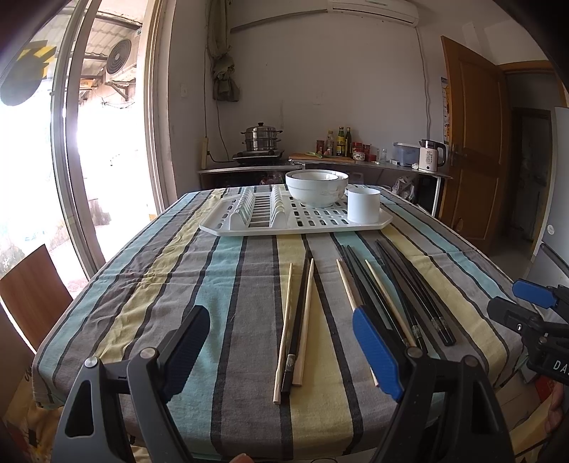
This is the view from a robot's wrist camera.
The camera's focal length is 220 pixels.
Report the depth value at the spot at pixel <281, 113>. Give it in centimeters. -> 158.3 cm, roughly.
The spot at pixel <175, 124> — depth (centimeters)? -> 107.4 cm or so.
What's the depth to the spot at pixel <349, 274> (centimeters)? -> 28.4 cm.
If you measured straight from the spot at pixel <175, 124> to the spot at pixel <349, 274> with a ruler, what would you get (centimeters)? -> I'd say 135.2 cm.
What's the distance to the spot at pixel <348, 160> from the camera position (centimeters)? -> Looks like 130.3 cm.
